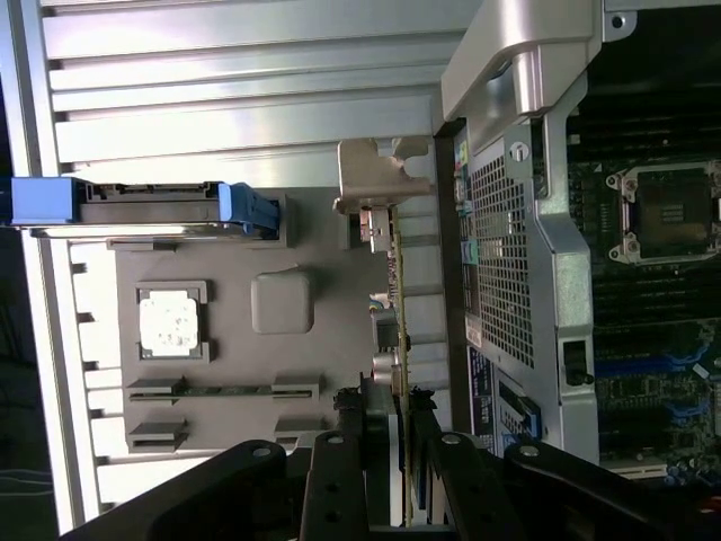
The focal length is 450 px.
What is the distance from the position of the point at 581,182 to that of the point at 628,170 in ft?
0.119

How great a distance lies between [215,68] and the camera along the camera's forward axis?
13.63 inches

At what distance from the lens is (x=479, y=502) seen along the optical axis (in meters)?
0.077

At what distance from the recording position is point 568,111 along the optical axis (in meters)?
0.201

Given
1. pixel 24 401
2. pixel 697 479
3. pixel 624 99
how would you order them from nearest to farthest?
pixel 624 99 → pixel 697 479 → pixel 24 401

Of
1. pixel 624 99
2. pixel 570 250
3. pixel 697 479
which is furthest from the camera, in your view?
pixel 697 479

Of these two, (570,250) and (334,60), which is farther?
(334,60)

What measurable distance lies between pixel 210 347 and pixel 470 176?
235mm

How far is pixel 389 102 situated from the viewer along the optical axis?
348 mm

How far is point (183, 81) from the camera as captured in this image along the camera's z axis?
347 millimetres

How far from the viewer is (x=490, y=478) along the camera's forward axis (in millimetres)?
85

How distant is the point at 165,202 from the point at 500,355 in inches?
8.07

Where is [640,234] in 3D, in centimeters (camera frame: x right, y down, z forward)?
(21.6, -3.2, 33.8)

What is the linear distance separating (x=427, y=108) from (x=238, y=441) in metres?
0.305

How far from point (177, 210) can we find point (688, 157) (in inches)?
14.41

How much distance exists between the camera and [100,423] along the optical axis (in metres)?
0.362

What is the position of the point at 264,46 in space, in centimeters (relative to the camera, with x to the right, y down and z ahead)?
(-7.4, -18.0, 34.5)

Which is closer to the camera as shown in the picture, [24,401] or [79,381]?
[79,381]

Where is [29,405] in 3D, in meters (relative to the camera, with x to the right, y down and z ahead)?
(-0.900, 0.353, 1.198)

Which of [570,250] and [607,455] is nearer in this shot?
[570,250]

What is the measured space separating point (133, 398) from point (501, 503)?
12.61 inches

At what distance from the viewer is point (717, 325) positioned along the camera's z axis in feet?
1.137

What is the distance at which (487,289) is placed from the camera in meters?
0.286
